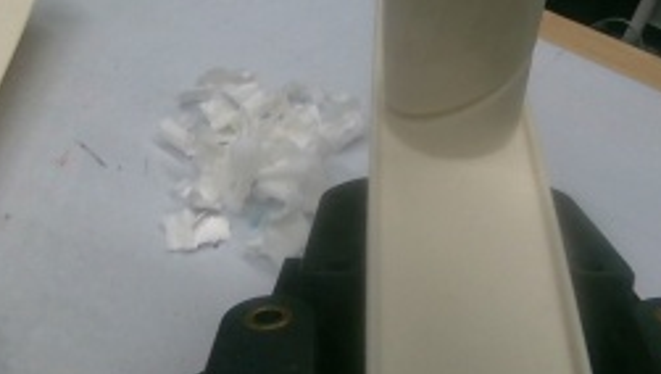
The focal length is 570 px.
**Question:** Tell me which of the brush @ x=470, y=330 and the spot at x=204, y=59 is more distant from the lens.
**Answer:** spot at x=204, y=59

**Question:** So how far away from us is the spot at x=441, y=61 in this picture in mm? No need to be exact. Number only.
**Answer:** 90

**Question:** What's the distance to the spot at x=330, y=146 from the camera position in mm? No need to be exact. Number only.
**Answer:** 295

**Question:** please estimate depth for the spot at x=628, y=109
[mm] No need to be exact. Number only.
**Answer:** 350

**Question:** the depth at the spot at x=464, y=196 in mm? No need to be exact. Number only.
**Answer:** 88

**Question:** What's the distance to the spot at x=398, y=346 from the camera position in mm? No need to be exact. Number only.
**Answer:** 73

